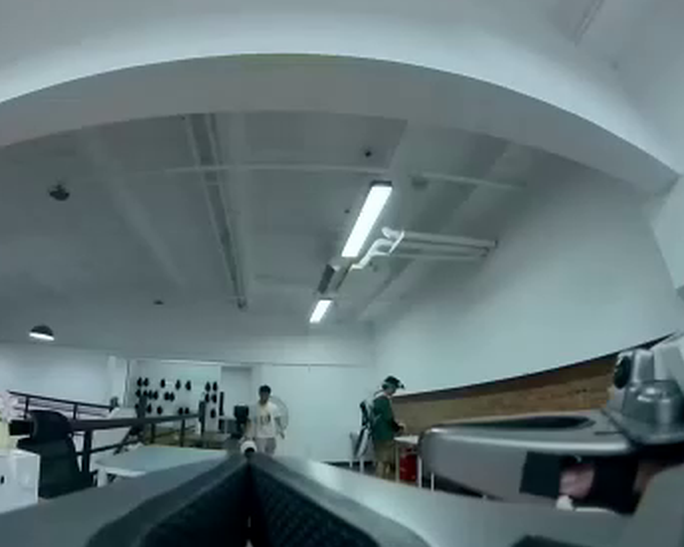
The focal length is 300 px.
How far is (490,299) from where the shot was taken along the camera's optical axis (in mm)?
3270

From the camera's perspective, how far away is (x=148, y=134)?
193.5 cm

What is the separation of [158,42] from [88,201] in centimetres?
221.3

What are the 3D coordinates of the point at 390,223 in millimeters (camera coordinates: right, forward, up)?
(514, 3275, 517)

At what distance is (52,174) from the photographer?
1.73 metres

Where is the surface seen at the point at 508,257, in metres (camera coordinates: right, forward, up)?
(1.663, 3.058, 0.177)

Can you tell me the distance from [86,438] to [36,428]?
0.73 meters

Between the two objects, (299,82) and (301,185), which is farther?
(301,185)

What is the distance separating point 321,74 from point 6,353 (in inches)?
240.67

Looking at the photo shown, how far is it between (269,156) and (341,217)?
3.719 ft

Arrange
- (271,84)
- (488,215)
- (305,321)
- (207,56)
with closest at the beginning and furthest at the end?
(207,56), (271,84), (488,215), (305,321)

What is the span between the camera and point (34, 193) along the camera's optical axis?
1.80 meters

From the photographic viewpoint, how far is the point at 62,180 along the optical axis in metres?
1.83

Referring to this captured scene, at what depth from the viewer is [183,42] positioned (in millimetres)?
779

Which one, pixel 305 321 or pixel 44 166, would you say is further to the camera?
pixel 305 321

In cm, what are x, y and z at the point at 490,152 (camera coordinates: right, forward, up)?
(127.6, 254.2, 101.1)

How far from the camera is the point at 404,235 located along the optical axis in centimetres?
296.1

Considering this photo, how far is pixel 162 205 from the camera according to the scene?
8.664ft

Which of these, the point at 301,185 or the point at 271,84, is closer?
the point at 271,84

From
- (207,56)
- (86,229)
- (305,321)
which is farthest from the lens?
(305,321)

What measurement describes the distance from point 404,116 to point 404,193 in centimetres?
183.5

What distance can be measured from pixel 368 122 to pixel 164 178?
5.999 feet

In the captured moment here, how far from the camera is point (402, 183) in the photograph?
2779 mm
